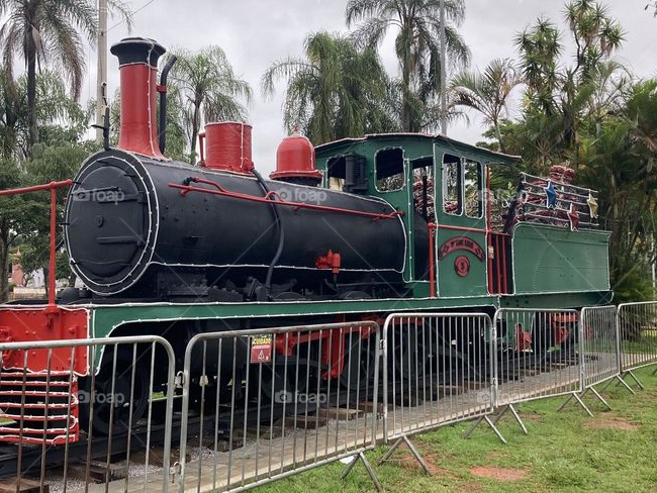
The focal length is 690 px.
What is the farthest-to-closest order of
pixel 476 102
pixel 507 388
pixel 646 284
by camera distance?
1. pixel 476 102
2. pixel 646 284
3. pixel 507 388

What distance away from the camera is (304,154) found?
29.9 ft

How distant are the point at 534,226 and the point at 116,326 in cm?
816

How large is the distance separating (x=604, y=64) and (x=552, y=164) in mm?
3154

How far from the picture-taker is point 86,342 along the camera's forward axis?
3457 mm

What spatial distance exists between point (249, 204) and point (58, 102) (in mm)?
15806

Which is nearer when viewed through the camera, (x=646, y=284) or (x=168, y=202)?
(x=168, y=202)

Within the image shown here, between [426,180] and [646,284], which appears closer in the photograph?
[426,180]

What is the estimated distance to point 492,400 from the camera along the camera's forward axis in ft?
23.7

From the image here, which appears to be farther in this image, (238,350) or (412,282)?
(412,282)

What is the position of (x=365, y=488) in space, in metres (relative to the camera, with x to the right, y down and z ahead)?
(0.27, 1.81, 5.14)

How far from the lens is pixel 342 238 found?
8.32 meters

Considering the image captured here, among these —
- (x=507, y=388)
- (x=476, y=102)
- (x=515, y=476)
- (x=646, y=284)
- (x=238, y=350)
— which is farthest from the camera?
(x=476, y=102)

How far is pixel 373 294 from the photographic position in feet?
29.5

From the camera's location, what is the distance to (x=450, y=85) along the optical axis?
2176cm

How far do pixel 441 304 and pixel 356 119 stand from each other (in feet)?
50.2

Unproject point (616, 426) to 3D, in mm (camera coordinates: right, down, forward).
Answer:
(3022, 1906, 7452)

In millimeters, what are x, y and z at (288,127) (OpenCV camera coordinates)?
(-1418, -4170, 24187)

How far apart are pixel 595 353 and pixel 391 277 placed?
2.91 m

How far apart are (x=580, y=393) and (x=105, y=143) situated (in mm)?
6190

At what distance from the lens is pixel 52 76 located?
20.8 meters

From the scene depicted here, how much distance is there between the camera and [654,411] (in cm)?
822

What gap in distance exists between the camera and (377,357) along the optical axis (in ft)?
18.4
